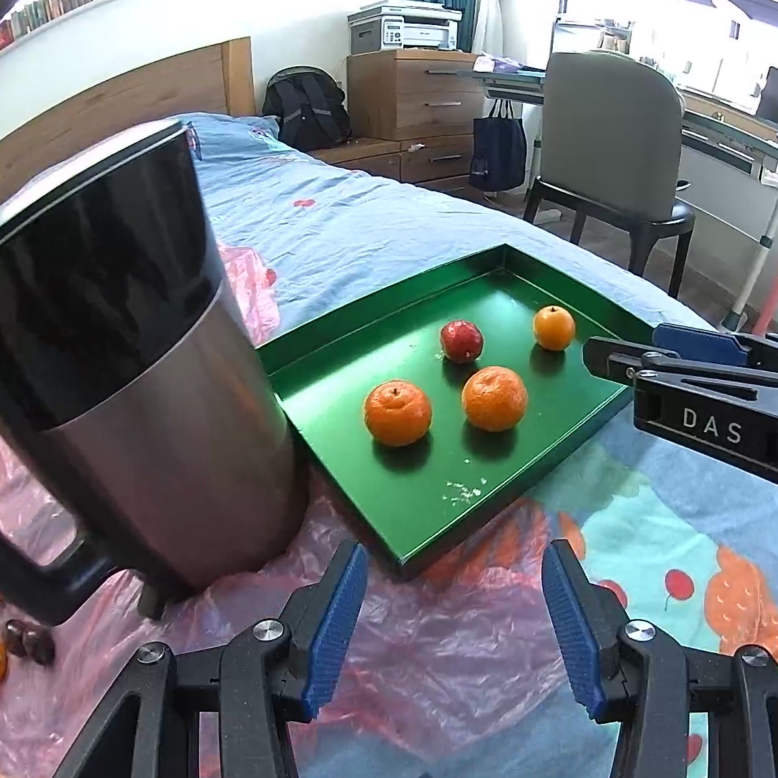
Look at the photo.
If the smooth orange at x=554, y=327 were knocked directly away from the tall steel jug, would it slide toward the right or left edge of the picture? right
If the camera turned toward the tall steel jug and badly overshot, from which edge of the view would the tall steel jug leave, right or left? right
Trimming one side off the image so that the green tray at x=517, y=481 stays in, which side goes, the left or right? left
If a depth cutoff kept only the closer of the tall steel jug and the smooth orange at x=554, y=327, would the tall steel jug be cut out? no
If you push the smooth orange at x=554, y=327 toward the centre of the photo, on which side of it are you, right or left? right
